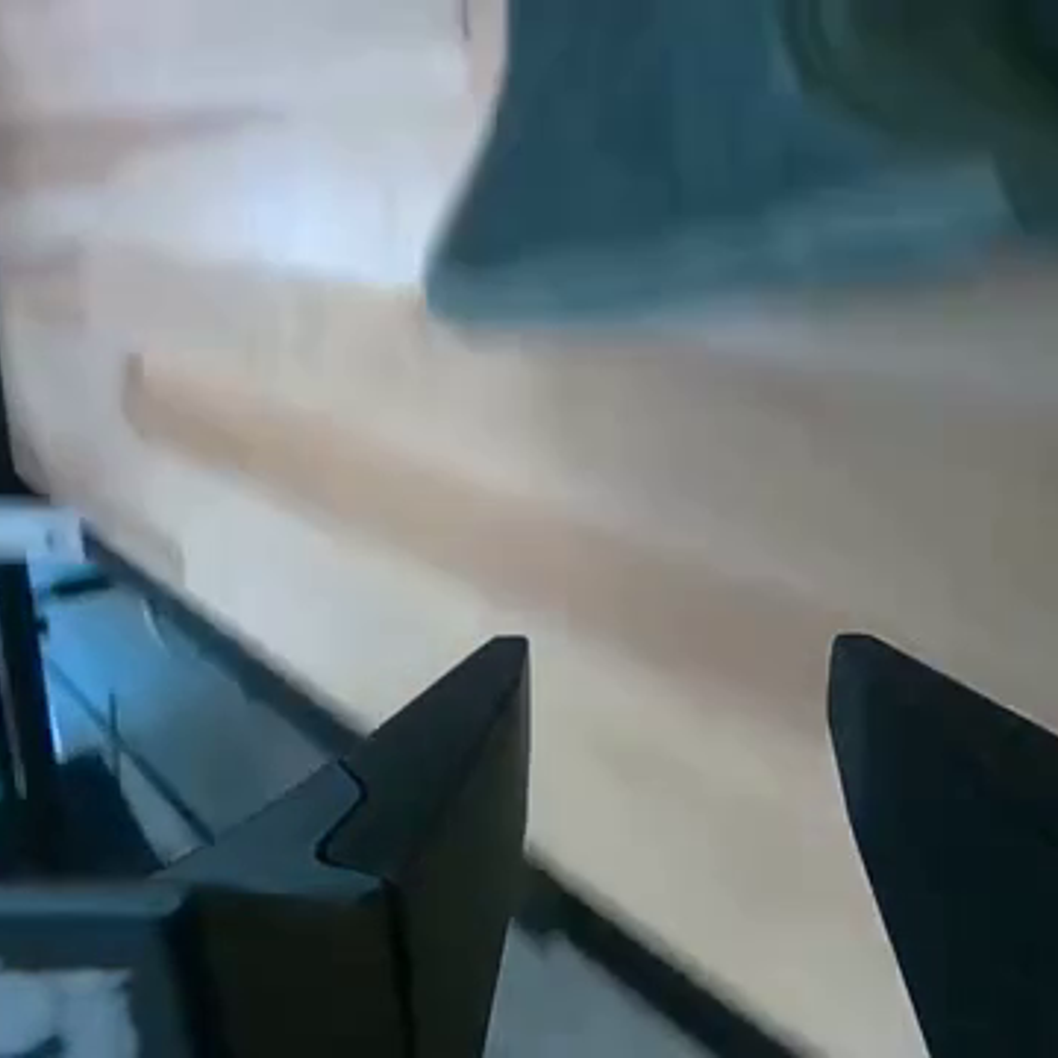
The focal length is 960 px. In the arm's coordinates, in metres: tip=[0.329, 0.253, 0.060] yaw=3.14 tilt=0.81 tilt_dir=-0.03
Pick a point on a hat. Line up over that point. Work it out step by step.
Hat: at (850, 148)
Spot straight below the gripper: (973, 553)
Gap right in the image ≈ -0.028 m
Gap up in the image ≈ 0.061 m
Image right, in the arm's axes = (cos(yaw), sin(yaw)) = (cos(3.14), sin(3.14)) = (-1.000, 0.002)
Image up, in the arm's axes = (-sin(yaw), cos(yaw)) = (-0.002, -1.000)
Move = gap right · image right + gap up · image up = -0.028 · (-1.000, 0.002) + 0.061 · (-0.002, -1.000) = (0.028, -0.061) m
New position = tip + move = (0.329, 0.253) + (0.028, -0.061) = (0.357, 0.192) m
Length of the move = √(0.028² + (-0.061)²) = 0.067 m
Lined up before the move (within 0.02 m)? 0.067 ≥ 0.02, so no
